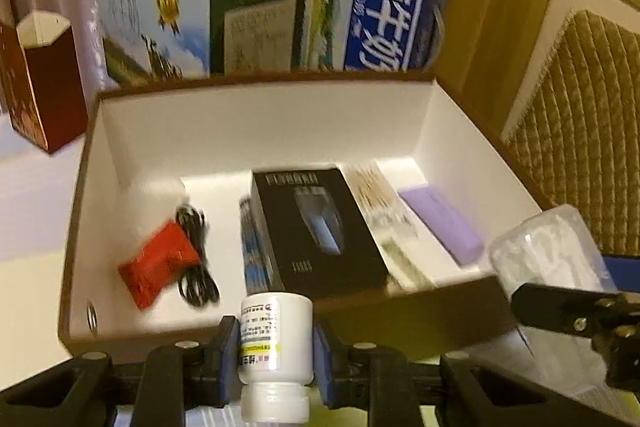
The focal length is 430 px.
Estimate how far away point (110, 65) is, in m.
0.563
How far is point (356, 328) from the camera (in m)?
0.235
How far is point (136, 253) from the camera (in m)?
0.369
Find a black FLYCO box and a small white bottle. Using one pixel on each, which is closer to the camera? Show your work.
Black FLYCO box: pixel (319, 250), depth: about 30.5 cm
Small white bottle: pixel (275, 359), depth: about 13.5 cm
Comparison: 13.5 < 30.5
Closer to the camera: small white bottle
